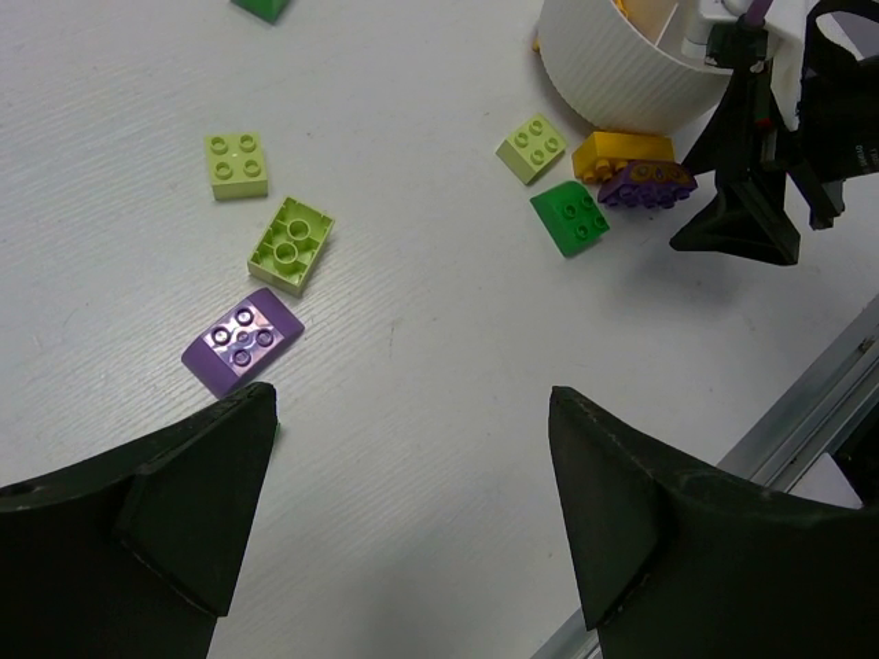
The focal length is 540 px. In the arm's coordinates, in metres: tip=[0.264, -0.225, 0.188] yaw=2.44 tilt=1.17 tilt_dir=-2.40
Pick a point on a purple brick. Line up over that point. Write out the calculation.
Purple brick: at (249, 337)
Going straight down, the gripper lands at: (335, 441)
Gap right in the picture ≈ -0.052 m
Gap up in the picture ≈ 0.053 m
Picture right, in the arm's axes = (cos(yaw), sin(yaw)) = (cos(2.44), sin(2.44)) = (-0.764, 0.645)
Picture up, in the arm's axes = (-sin(yaw), cos(yaw)) = (-0.645, -0.764)
Move = gap right · picture right + gap up · picture up = -0.052 · (-0.764, 0.645) + 0.053 · (-0.645, -0.764) = (0.006, -0.074) m
Target = tip + move = (0.264, -0.225) + (0.006, -0.074) = (0.270, -0.299) m
Distance to move = √(0.006² + (-0.074)²) = 0.074 m
Lined up before moving (within 0.02 m)? 0.074 ≥ 0.02, so no
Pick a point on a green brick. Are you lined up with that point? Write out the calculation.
Green brick: at (574, 223)
Going straight down, the gripper lands at: (335, 441)
Gap right in the picture ≈ 0.149 m
Gap up in the picture ≈ 0.147 m
Picture right, in the arm's axes = (cos(yaw), sin(yaw)) = (cos(2.44), sin(2.44)) = (-0.764, 0.645)
Picture up, in the arm's axes = (-sin(yaw), cos(yaw)) = (-0.645, -0.764)
Move = gap right · picture right + gap up · picture up = 0.149 · (-0.764, 0.645) + 0.147 · (-0.645, -0.764) = (-0.209, -0.016) m
Target = tip + move = (0.264, -0.225) + (-0.209, -0.016) = (0.055, -0.241) m
Distance to move = √((-0.209)² + (-0.016)²) = 0.210 m
Lined up (within 0.02 m)? 0.210 ≥ 0.02, so no
